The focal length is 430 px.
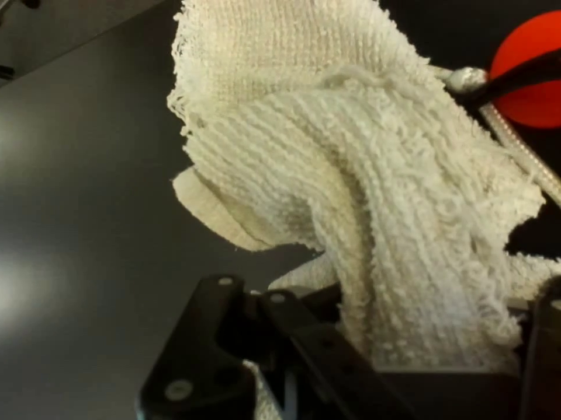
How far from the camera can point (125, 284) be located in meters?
0.295

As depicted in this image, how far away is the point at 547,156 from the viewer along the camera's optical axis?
168 millimetres

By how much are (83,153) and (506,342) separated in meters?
0.294

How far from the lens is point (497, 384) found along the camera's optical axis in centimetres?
9.1

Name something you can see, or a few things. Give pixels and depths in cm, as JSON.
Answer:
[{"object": "towel", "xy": [364, 174], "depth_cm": 13.3}, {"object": "table", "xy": [54, 233], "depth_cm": 34.7}]

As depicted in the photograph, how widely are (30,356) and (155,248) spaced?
0.684 ft

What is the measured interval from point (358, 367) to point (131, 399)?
10.42 inches

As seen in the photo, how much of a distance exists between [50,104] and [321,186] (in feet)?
0.928

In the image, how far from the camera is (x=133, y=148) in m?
0.278

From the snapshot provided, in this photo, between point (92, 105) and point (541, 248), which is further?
point (92, 105)

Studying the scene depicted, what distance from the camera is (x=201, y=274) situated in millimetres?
252

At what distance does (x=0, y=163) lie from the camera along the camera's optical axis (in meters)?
0.392

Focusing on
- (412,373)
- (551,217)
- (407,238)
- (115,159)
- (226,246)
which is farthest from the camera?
(115,159)

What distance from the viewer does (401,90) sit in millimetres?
140

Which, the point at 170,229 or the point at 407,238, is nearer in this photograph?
the point at 407,238

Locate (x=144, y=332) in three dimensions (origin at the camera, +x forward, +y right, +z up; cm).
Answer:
(28.9, -9.1, -8.2)

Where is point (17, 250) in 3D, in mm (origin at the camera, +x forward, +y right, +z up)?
(386, -231, -36)

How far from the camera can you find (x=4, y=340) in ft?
1.360
